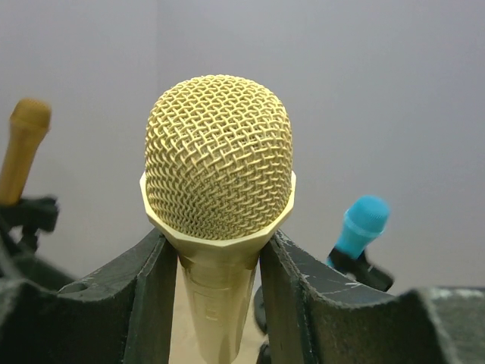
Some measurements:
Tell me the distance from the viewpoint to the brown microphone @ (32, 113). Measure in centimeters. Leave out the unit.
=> 41.9
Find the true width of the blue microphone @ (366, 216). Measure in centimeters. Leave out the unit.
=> 4.7
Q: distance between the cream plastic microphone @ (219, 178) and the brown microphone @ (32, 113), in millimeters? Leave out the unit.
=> 425
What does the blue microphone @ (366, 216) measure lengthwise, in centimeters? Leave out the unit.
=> 8.9
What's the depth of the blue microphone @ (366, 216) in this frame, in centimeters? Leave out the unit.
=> 39.2
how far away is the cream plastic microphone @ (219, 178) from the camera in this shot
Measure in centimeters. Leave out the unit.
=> 8.4
